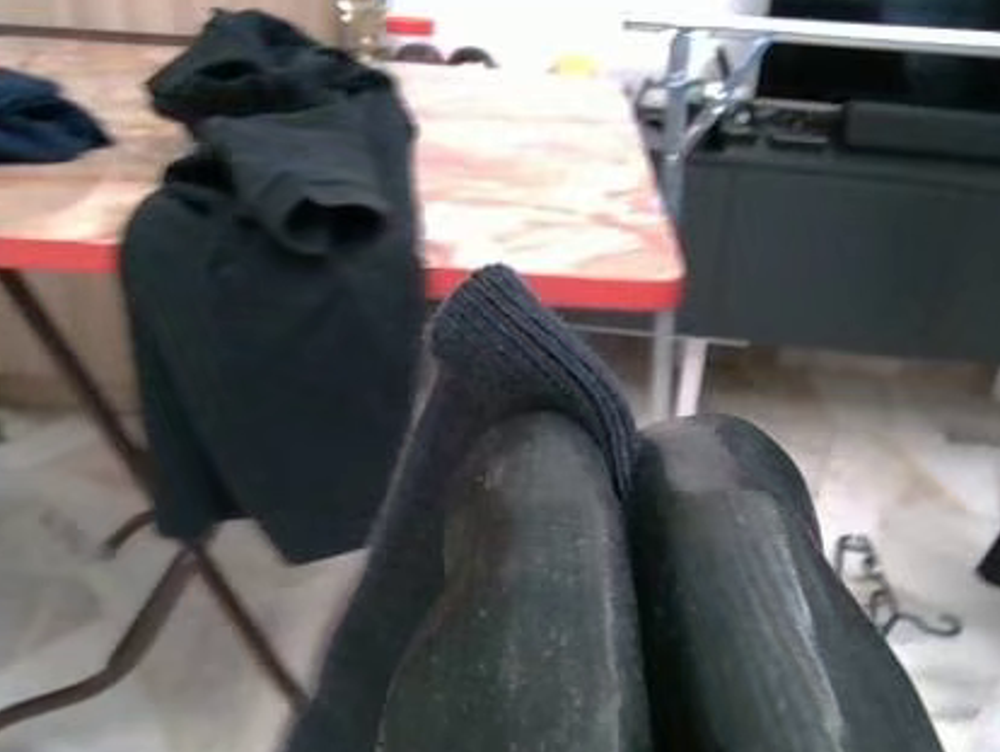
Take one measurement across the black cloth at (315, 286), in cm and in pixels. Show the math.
Real size ≈ 16.5 cm
Opposite edges: (124, 286), (421, 286)
Apparent size = 421 − 124 = 297 px
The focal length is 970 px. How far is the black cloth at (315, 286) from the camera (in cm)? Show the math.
Depth = focal length × real size ÷ apparent size = 970 × 16.5 ÷ 297 = 53.9 cm
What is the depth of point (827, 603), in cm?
6.5
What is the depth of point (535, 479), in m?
0.08
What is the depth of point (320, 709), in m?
0.13
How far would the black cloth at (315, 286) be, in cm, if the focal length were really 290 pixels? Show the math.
Depth = focal length × real size ÷ apparent size = 290 × 16.5 ÷ 297 = 16.1 cm
